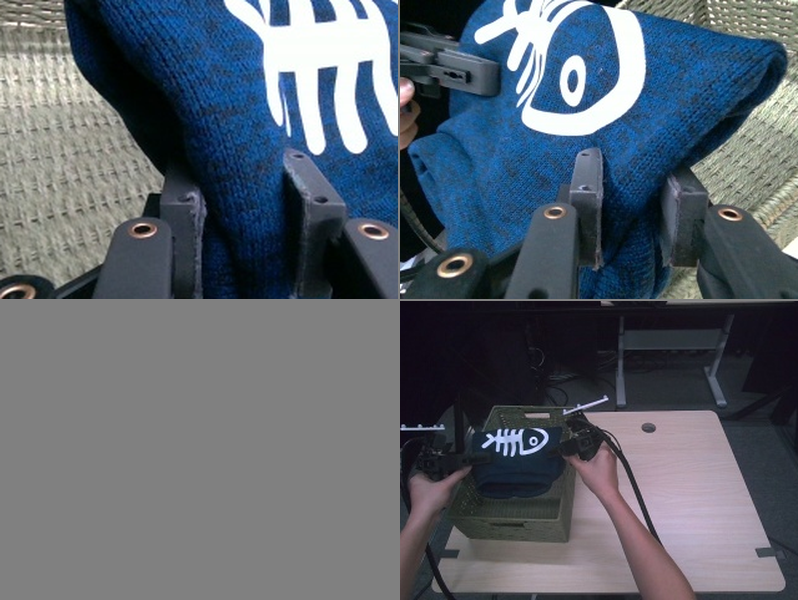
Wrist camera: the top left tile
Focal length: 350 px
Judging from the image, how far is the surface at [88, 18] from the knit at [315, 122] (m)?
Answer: 0.081 metres
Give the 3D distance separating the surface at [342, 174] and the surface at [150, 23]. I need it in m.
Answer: 0.093 metres
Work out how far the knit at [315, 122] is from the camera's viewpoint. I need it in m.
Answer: 0.123 metres
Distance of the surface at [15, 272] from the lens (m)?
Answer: 0.230 metres
